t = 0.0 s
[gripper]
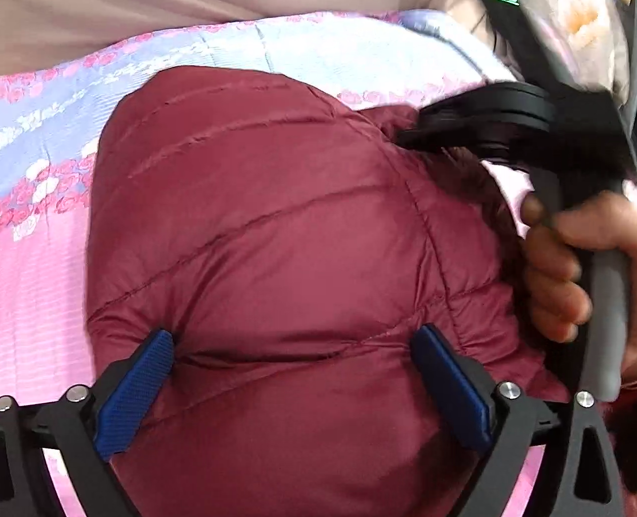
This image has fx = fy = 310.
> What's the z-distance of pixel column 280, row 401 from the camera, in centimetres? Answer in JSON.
{"value_cm": 9.5}
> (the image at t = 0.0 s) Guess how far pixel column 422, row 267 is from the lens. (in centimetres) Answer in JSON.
{"value_cm": 12.3}
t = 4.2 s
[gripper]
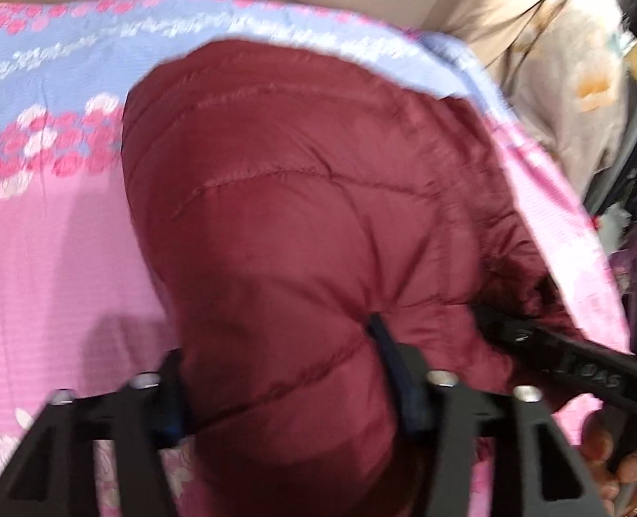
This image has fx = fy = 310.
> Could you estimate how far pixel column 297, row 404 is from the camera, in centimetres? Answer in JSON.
{"value_cm": 7.4}
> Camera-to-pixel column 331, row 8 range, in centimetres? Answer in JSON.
{"value_cm": 40.8}
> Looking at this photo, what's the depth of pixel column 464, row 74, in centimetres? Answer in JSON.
{"value_cm": 47.3}
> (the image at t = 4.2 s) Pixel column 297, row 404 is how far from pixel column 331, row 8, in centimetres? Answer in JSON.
{"value_cm": 58.1}
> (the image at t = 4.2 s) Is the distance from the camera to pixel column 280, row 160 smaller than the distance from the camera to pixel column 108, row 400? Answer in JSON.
{"value": false}
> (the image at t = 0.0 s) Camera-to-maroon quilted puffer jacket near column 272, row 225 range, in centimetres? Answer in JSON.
{"value_cm": 11.4}
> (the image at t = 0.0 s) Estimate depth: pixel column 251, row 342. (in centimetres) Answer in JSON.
{"value_cm": 10.2}
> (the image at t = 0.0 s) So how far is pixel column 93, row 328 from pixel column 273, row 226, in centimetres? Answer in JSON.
{"value_cm": 9.0}
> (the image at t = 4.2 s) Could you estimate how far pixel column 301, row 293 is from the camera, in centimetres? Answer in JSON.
{"value_cm": 9.3}
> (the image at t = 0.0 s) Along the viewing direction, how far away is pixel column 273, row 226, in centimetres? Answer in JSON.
{"value_cm": 11.4}
